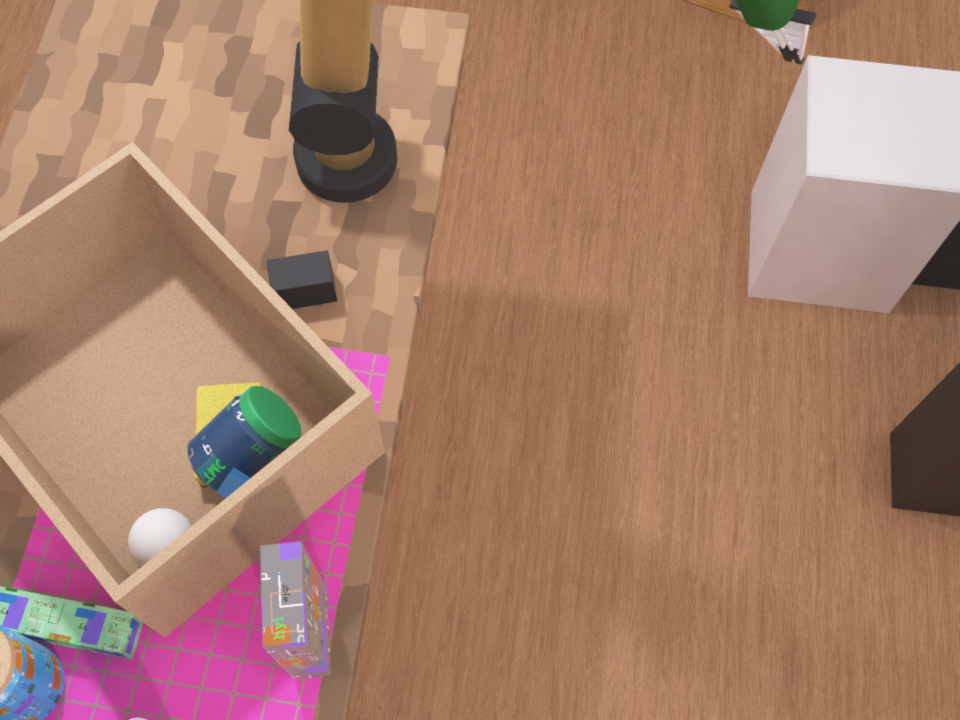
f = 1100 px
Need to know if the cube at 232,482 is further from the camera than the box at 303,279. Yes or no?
No
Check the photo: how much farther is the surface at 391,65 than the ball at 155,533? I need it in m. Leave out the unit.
0.3
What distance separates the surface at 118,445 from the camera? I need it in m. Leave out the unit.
1.2
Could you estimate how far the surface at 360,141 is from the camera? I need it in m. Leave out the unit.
1.3
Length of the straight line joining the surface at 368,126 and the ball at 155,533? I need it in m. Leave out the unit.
0.5
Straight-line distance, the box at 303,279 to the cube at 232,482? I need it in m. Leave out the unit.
0.3
